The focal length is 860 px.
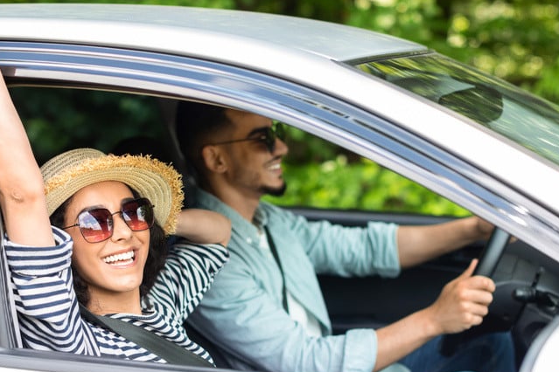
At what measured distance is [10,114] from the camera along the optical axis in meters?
1.59

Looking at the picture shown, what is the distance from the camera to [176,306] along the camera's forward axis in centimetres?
226

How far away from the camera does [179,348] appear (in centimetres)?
201

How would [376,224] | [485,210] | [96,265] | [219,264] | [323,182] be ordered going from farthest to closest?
[323,182] → [376,224] → [219,264] → [96,265] → [485,210]

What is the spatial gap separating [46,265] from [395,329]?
91cm

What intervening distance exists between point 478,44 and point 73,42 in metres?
5.62

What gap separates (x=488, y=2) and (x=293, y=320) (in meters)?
14.3

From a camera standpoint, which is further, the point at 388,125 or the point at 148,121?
the point at 148,121

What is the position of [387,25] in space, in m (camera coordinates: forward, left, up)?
(5.58, -0.70, 1.03)

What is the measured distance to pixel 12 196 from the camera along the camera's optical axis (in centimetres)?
164

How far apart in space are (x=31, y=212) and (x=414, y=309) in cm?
179

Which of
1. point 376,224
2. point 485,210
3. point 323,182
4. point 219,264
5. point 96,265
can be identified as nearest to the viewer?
point 485,210

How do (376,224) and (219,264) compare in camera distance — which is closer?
(219,264)

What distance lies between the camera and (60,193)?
189 centimetres

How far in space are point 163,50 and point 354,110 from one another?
1.27ft

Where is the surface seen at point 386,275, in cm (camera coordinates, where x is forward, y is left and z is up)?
(305, -38, -32)

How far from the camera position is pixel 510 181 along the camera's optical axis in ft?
4.69

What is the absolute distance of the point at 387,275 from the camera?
3.05m

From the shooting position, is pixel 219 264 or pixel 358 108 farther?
pixel 219 264

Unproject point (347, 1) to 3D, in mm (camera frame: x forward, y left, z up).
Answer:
(7030, -552, 1501)

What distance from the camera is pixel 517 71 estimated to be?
8103 mm

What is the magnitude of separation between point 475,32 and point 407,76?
5.18 metres

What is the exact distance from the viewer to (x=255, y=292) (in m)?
2.34
